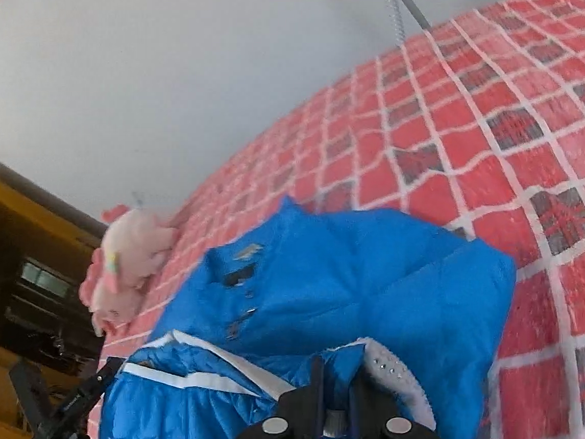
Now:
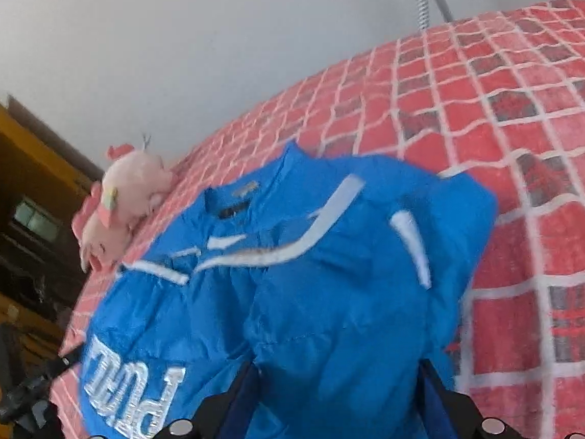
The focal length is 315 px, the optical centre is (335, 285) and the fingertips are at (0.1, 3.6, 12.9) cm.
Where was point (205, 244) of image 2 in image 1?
[216, 317]
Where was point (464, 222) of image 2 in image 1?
[487, 303]
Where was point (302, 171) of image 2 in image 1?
[303, 232]
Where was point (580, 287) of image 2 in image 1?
out of view
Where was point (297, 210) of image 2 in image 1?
[306, 279]
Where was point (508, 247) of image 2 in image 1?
[531, 306]
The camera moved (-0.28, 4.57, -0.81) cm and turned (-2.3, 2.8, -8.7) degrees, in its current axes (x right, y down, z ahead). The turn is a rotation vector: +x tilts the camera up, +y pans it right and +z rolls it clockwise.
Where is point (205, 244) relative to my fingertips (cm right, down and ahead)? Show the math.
In image 1: (216, 317)
Lens distortion: too large to triangulate
Depth ≈ 32.9 cm
Right of the camera ≈ -14.5 cm
Down from the camera ≈ -4.5 cm
From the fingertips = (right, down, depth) − fingertips = (-14.5, -4.5, 32.9) − (0.1, 3.6, 12.9) = (-14.6, -8.1, 20.0) cm
Would closing now pinch that exact spot? no
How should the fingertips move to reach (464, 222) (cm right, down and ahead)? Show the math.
In image 1: (487, 303)
Lens distortion: too large to triangulate
Depth ≈ 14.9 cm
Right of the camera ≈ 6.6 cm
Down from the camera ≈ -3.2 cm
From the fingertips = (right, down, depth) − fingertips = (6.6, -3.2, 14.9) − (0.1, 3.6, 12.9) = (6.5, -6.8, 2.0) cm
Would closing now pinch that exact spot? no
